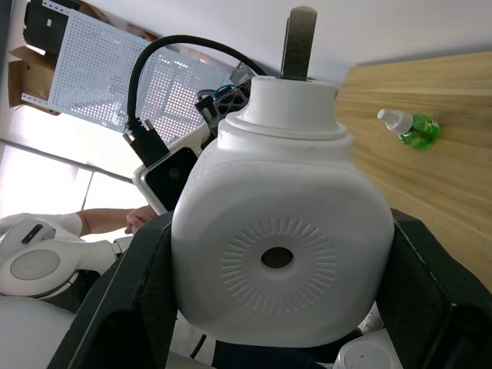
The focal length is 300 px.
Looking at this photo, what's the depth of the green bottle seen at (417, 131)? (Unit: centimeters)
~38.6 cm.
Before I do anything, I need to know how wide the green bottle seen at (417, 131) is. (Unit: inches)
~1.6 in.
